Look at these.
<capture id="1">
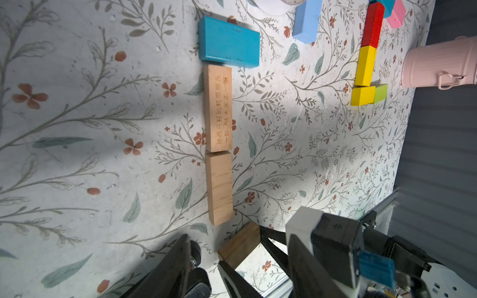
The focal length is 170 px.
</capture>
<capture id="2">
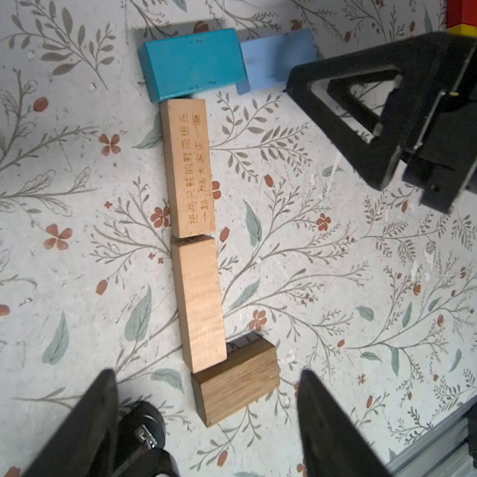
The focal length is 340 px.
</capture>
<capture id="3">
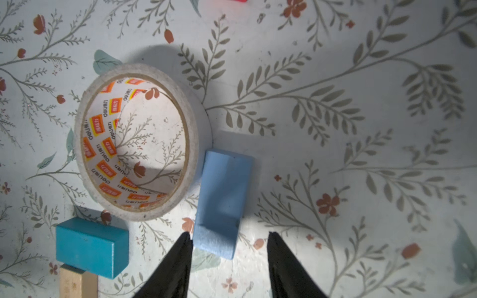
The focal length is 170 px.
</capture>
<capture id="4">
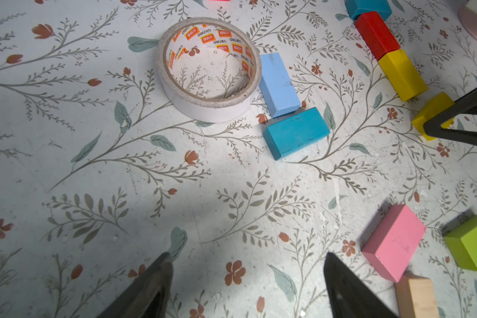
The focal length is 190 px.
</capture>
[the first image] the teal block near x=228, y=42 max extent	6.0 cm
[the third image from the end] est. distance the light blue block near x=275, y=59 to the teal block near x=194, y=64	5.7 cm
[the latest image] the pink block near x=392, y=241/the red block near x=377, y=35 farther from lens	the red block
